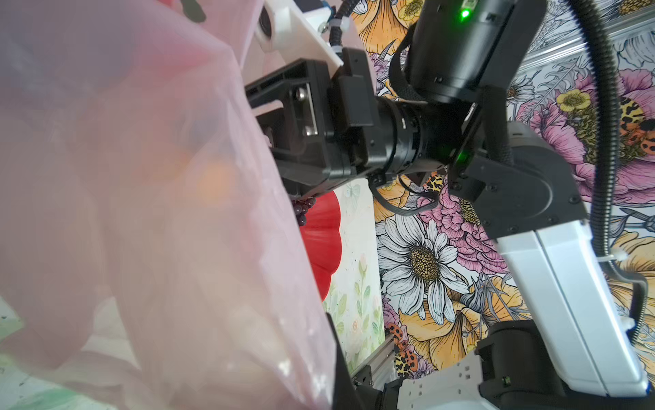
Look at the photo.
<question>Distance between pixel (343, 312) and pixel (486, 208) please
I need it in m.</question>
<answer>0.443 m</answer>
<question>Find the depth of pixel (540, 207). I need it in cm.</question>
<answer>15.8 cm</answer>
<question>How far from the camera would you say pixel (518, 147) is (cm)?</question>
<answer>15.4 cm</answer>
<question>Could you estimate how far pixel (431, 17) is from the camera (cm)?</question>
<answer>14.8 cm</answer>
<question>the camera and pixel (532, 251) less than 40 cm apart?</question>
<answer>yes</answer>
